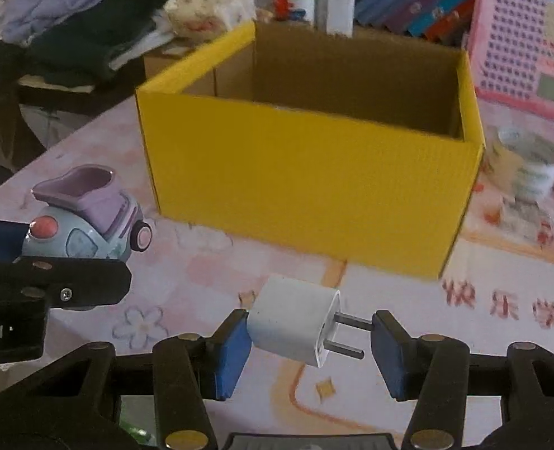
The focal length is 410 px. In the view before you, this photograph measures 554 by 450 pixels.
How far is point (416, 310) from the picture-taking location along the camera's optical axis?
10.96 inches

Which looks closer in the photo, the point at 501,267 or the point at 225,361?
the point at 225,361

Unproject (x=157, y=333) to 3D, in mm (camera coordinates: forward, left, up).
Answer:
(266, 81, -72)

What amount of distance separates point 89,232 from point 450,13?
68.2cm

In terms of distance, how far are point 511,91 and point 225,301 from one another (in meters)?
0.533

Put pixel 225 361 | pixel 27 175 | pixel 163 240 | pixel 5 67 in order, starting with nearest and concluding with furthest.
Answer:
pixel 225 361, pixel 163 240, pixel 27 175, pixel 5 67

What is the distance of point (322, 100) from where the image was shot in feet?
1.492

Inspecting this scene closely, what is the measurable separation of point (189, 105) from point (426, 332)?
222 millimetres

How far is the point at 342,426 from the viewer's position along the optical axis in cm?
21.8

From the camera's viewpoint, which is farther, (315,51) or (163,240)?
(315,51)

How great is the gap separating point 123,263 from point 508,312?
26.2 cm

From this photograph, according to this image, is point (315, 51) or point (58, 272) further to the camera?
point (315, 51)

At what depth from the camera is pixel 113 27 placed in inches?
22.92

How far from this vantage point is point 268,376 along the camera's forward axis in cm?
24.3

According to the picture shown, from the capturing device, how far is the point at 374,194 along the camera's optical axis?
26.1 centimetres

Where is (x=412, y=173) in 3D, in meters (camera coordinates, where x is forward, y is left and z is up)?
(0.240, -0.081, 0.031)

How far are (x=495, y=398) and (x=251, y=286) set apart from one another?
0.183 m

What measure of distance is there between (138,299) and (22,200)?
203 mm

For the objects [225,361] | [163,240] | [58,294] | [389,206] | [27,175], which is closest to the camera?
[225,361]

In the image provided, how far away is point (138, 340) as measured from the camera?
0.856 ft

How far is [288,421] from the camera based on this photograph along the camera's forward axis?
0.220 m

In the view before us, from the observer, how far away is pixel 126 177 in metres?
0.401

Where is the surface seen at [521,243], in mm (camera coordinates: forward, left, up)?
(327, -217, -17)
